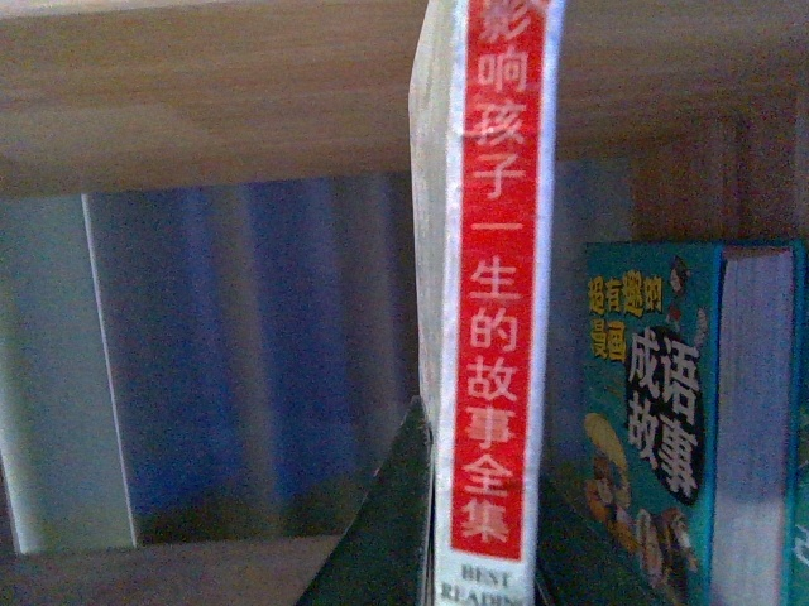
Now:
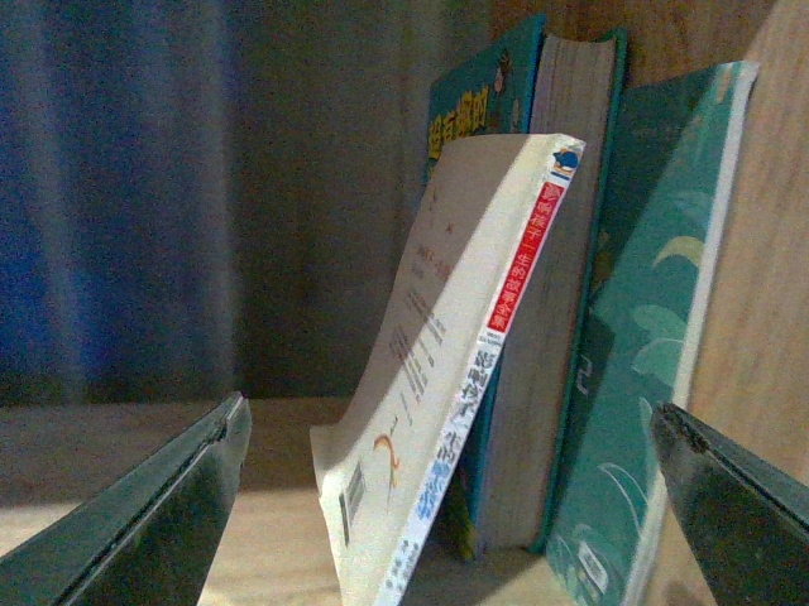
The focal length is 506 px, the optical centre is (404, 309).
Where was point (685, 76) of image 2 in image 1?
out of view
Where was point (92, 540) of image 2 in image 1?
on the gripper
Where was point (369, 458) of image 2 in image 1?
out of view
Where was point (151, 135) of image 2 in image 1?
[332, 290]
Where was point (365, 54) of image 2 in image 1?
hidden
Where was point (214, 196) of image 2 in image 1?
[382, 336]
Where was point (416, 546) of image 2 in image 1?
out of view
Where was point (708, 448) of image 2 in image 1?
on the gripper
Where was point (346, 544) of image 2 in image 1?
out of view
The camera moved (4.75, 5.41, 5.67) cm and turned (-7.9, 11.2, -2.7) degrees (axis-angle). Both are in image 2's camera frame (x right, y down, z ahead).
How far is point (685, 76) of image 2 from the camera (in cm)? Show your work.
In image 1: out of view, so can't triangulate
Estimated depth: about 16.3 cm
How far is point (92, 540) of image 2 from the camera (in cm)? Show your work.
In image 1: it moves with the camera, so can't triangulate
Estimated depth: about 6.3 cm
